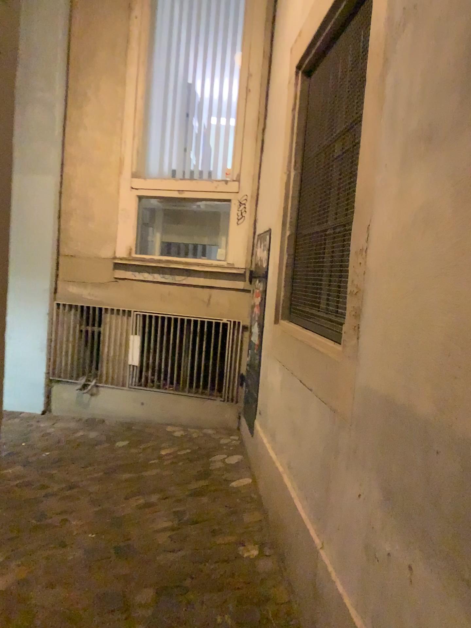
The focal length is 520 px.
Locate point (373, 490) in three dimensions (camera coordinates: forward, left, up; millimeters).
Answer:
(1243, -333, -442)

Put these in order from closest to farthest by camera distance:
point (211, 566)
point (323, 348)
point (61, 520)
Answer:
point (323, 348) < point (211, 566) < point (61, 520)

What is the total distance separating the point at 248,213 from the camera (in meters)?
3.55

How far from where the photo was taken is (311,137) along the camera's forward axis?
7.78 feet

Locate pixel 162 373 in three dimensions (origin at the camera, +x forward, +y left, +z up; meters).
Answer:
(3.92, 0.55, -0.50)

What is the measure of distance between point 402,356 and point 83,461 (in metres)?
2.48

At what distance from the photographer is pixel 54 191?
4031 mm

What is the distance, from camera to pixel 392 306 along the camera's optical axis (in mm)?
1215

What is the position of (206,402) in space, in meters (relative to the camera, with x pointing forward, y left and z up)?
(3.84, 0.21, -0.71)

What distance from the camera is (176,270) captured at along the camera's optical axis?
3801 mm

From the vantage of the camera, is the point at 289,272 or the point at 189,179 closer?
the point at 289,272

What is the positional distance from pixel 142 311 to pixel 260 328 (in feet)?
3.72

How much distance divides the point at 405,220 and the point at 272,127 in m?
2.03

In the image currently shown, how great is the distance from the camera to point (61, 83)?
396cm

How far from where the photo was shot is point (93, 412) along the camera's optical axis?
13.1 feet

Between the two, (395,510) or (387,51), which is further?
(387,51)

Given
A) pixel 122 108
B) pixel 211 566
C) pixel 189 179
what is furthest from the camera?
pixel 189 179

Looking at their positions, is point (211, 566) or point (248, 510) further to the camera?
point (248, 510)

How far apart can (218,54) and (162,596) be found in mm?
3767

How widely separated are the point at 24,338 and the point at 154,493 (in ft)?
6.90

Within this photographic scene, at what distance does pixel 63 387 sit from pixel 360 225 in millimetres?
3292

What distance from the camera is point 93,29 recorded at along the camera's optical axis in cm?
391

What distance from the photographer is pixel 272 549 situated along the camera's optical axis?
2.15 meters
